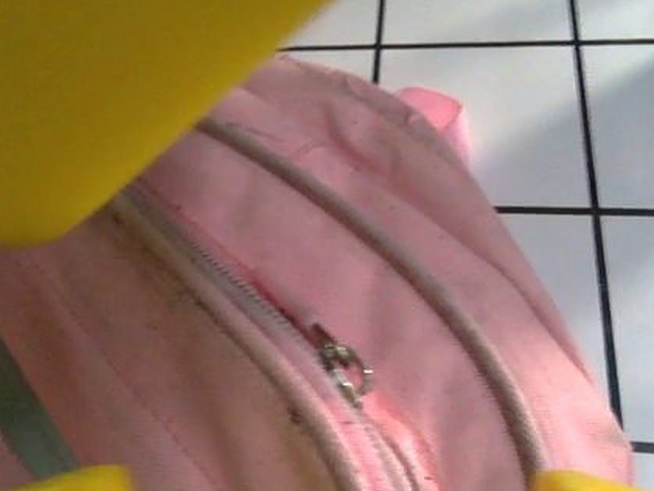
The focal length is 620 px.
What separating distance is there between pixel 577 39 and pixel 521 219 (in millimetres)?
112

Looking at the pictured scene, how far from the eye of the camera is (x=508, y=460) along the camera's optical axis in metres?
0.12

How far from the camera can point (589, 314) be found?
245 millimetres

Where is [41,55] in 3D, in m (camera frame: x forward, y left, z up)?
(0.035, 0.016, 0.011)

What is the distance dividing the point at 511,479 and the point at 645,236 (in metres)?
0.18

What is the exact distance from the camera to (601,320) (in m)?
0.24

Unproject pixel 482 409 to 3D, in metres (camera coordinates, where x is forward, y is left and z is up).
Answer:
(0.126, -0.032, -0.034)

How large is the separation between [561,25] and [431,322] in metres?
0.25

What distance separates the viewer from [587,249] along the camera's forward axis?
0.849 feet

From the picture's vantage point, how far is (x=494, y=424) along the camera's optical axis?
12.5cm

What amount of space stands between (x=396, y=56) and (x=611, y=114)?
0.11m

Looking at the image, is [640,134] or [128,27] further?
[640,134]

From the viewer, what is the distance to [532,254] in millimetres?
261

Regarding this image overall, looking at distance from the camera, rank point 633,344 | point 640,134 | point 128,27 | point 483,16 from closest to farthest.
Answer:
1. point 128,27
2. point 633,344
3. point 640,134
4. point 483,16

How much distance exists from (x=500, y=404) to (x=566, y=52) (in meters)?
0.24

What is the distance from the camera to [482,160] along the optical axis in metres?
0.29

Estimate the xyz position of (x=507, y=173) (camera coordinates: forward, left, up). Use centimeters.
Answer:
(28.2, -8.2, 3.3)

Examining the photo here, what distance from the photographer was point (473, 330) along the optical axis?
0.437 feet

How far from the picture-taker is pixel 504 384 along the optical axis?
0.13 metres

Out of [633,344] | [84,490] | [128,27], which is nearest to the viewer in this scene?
[128,27]

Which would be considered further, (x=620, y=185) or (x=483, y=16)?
(x=483, y=16)

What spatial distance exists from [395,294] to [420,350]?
14 millimetres

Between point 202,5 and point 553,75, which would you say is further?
point 553,75
